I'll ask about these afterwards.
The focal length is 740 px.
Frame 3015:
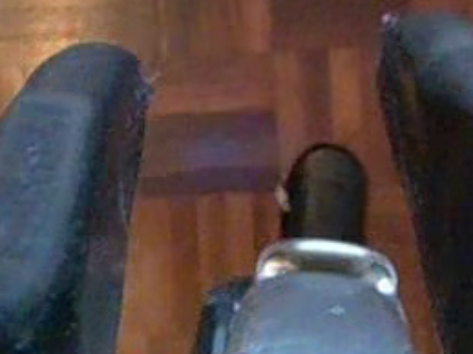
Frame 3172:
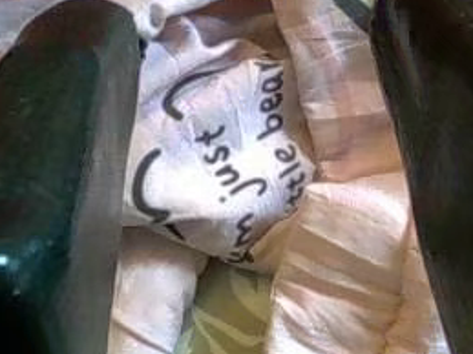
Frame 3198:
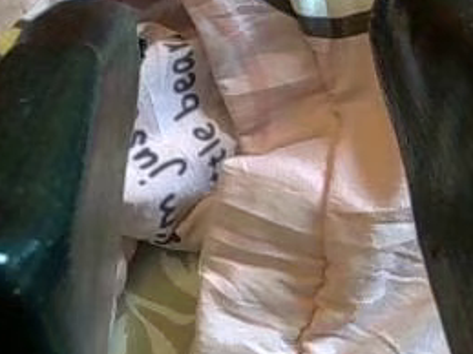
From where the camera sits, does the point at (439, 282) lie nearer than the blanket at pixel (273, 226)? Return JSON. {"answer": true}
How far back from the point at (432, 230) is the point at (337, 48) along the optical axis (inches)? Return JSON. {"answer_in": 10.8}
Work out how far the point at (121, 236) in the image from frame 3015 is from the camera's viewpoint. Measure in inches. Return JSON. {"answer_in": 3.2}
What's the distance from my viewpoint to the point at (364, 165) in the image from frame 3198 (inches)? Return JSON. {"answer_in": 13.1}
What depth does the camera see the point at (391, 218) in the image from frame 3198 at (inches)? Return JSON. {"answer_in": 12.7}
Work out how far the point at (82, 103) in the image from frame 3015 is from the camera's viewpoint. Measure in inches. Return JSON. {"answer_in": 2.9}
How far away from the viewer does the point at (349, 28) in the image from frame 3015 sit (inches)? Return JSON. {"answer_in": 26.4}
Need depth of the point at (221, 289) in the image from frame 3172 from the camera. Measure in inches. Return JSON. {"answer_in": 14.3}
